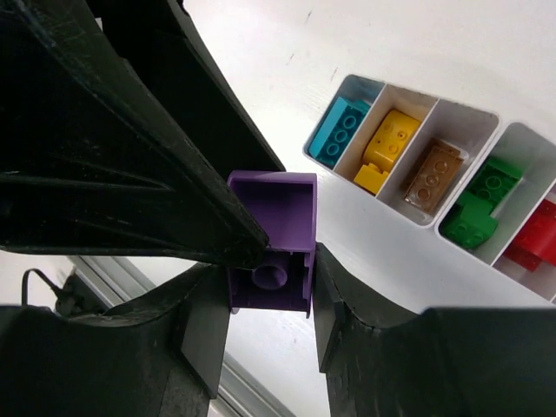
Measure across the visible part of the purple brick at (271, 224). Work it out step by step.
Physical size ≈ 5.5 cm
Endpoints: (268, 309), (273, 172)
Size in pixels = sqrt((273 - 268)^2 + (309 - 172)^2) = 137 px
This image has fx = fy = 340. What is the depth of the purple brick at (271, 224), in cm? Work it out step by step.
Depth = focal length * physical size / size in pixels = 340 * 5.5 / 137 = 13.6 cm
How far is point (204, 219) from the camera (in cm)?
10.0
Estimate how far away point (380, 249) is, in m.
0.386
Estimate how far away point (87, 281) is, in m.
0.553
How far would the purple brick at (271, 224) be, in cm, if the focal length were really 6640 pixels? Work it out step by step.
Depth = focal length * physical size / size in pixels = 6640 * 5.5 / 137 = 266.6 cm
